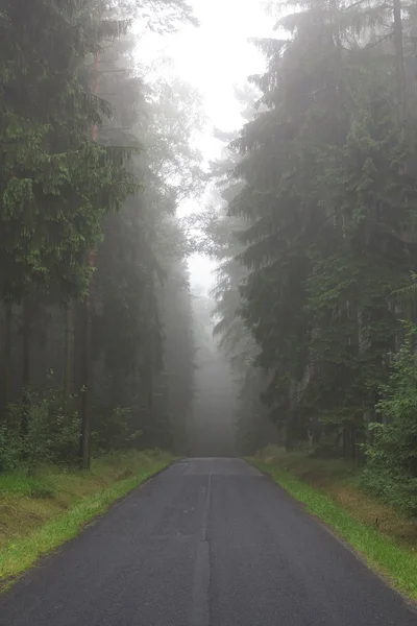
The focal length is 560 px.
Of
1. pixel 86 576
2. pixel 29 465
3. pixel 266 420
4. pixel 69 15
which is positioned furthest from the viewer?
pixel 266 420

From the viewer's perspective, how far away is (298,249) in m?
18.6

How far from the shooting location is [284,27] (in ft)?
67.0

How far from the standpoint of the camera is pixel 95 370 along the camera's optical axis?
34.0 meters

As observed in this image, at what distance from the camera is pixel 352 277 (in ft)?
50.8

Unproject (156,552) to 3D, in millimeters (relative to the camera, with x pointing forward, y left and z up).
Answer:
(8594, 785, -3641)

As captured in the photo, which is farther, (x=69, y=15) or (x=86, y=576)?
(x=69, y=15)

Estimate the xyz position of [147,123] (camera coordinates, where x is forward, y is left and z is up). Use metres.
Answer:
(30.92, 3.34, 10.36)

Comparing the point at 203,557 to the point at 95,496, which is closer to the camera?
the point at 203,557

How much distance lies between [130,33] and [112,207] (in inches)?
902

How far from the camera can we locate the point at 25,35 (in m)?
11.3

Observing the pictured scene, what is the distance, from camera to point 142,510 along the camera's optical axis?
1289 cm

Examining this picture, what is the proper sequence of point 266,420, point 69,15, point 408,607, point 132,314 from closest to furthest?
point 408,607
point 69,15
point 132,314
point 266,420

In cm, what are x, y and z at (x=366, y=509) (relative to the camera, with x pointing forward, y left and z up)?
(1285, -359, -447)

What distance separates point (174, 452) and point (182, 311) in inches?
602

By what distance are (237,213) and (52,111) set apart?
1021 cm

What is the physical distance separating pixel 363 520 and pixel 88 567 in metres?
6.68

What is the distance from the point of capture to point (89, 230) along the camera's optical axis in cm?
1125

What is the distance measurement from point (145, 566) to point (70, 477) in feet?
30.8

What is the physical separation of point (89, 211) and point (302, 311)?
9.35m

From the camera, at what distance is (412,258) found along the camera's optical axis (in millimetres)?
16453

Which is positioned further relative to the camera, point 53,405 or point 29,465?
point 53,405

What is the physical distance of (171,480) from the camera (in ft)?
65.6
